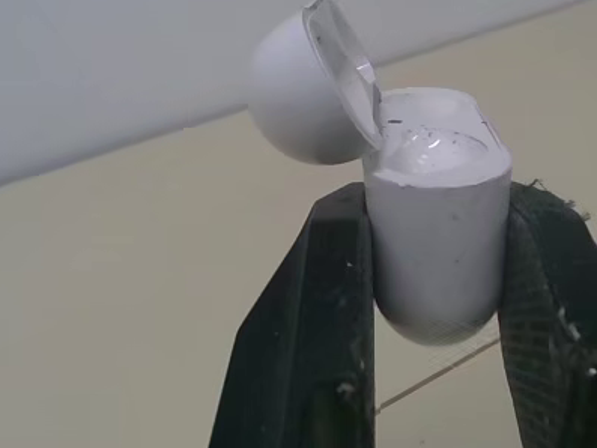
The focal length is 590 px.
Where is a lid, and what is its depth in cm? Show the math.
Pixel: (315, 95)
Endpoints: (279, 25), (346, 160)
Size in pixels = √((346 - 279)² + (160 - 25)²) = 151 px
Actual size ≈ 1.9 cm
Depth = focal length · actual size / size in pixels = 590 · 1.9 / 151 = 7.4 cm
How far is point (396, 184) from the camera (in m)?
0.075
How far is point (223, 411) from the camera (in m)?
0.059
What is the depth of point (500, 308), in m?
0.086
